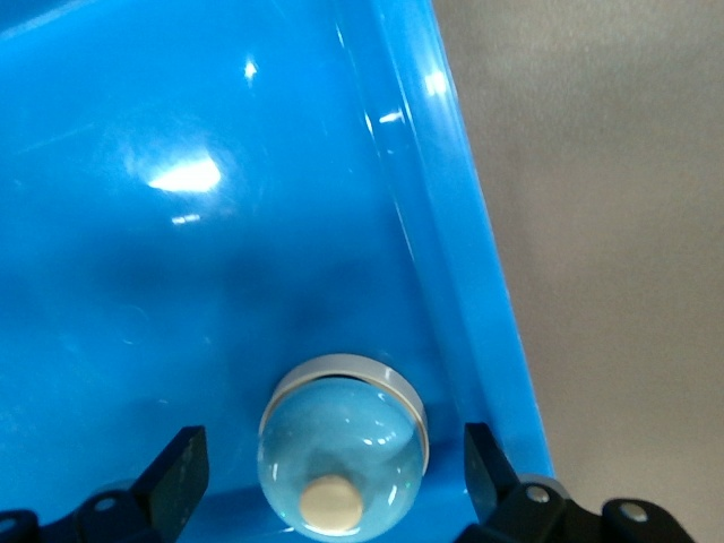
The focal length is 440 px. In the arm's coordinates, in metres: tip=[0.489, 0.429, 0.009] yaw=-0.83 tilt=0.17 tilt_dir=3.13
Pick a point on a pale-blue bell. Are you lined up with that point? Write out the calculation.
Pale-blue bell: at (342, 458)
Going straight down, the gripper lands at: (335, 432)
Error right in the picture ≈ 0.007 m
Error up in the picture ≈ 0.010 m (measured parallel to the ground, though from here the point appears below the landing spot)
Picture right, in the arm's axes = (cos(yaw), sin(yaw)) = (cos(-0.83), sin(-0.83)) = (0.675, -0.738)
Picture up, in the arm's axes = (-sin(yaw), cos(yaw)) = (0.738, 0.675)
Move = error right × picture right + error up × picture up = 0.007 × (0.675, -0.738) + 0.010 × (0.738, 0.675) = (0.012, 0.002) m
Goal = tip + move = (0.489, 0.429) + (0.012, 0.002) = (0.501, 0.431) m
Distance to move = √(0.012² + 0.002²) = 0.012 m
Lined up (within 0.02 m)? 0.012 < 0.02, so yes
